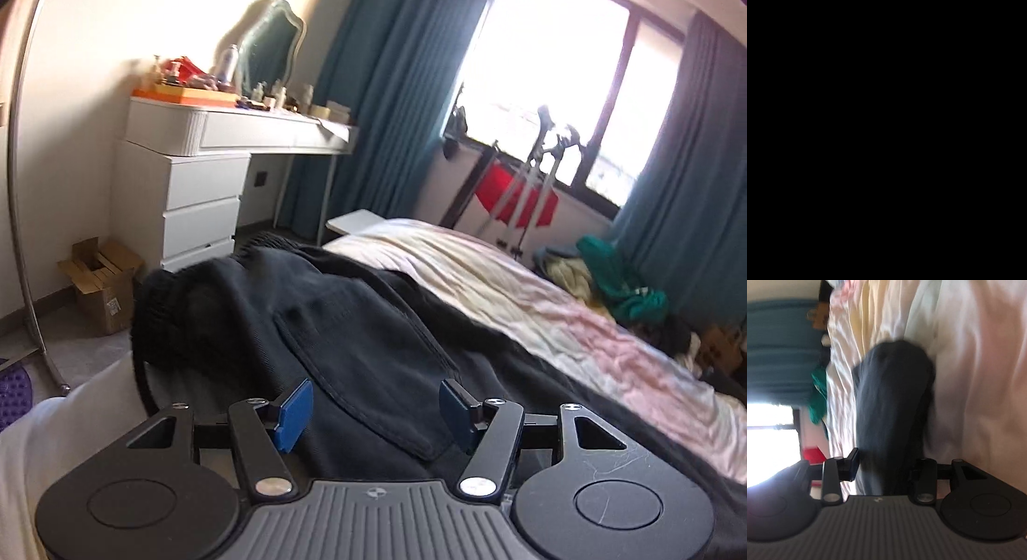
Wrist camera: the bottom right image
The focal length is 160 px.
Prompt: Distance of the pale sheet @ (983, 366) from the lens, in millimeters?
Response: 102 mm

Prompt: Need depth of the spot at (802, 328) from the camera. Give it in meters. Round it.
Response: 1.45 m

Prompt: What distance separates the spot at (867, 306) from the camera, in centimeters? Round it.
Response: 29 cm

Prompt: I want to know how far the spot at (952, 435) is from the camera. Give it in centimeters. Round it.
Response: 14 cm

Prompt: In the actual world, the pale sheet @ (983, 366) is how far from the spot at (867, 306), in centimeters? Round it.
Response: 30 cm

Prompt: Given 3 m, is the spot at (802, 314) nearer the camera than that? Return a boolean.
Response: true

